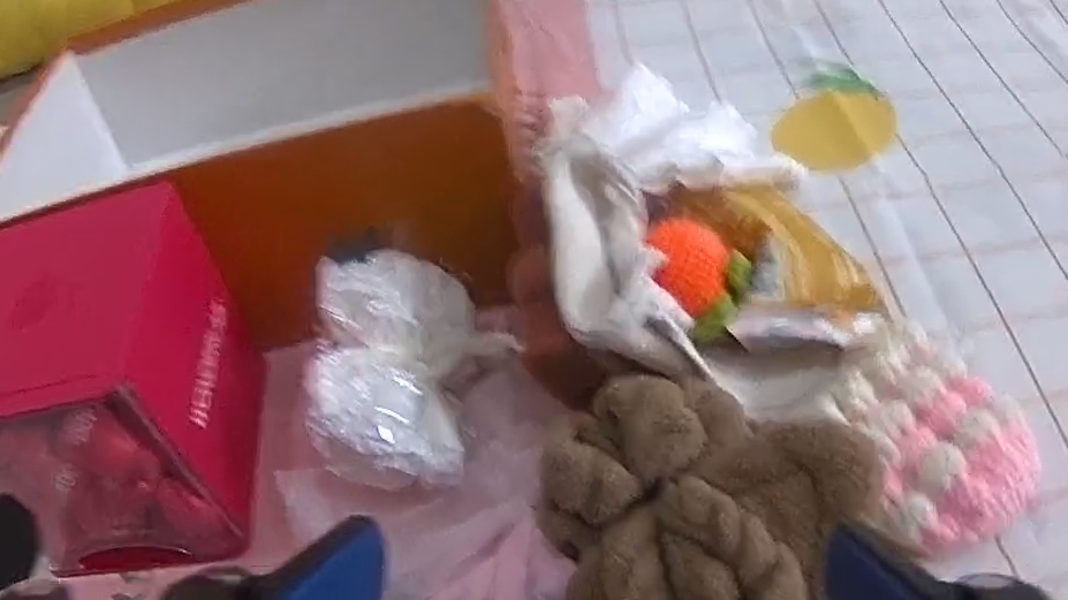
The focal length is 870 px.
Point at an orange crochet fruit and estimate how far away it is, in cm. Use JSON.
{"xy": [694, 256], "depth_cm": 33.8}
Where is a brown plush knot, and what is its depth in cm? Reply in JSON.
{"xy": [694, 521], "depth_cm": 26.5}
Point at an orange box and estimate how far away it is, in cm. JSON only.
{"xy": [290, 63], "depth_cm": 52.5}
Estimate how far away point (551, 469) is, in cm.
29.4
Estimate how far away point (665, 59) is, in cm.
55.9
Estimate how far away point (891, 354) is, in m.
0.329
